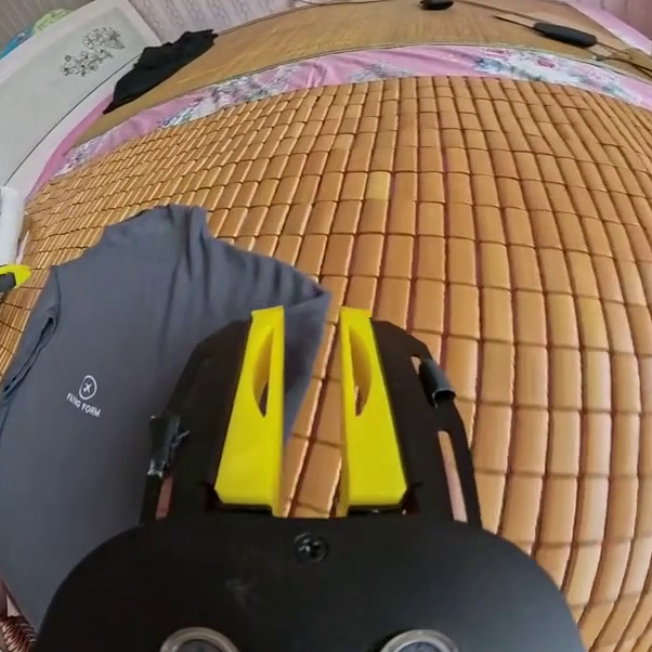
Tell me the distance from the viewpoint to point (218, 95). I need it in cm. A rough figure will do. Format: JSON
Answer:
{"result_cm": 53}
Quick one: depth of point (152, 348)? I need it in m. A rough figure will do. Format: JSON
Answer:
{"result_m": 0.26}
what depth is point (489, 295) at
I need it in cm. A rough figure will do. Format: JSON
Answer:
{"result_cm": 20}
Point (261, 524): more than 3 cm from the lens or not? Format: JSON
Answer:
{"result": true}
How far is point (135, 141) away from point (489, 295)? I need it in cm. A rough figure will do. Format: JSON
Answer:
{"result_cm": 77}
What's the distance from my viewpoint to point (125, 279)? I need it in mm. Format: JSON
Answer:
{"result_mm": 323}
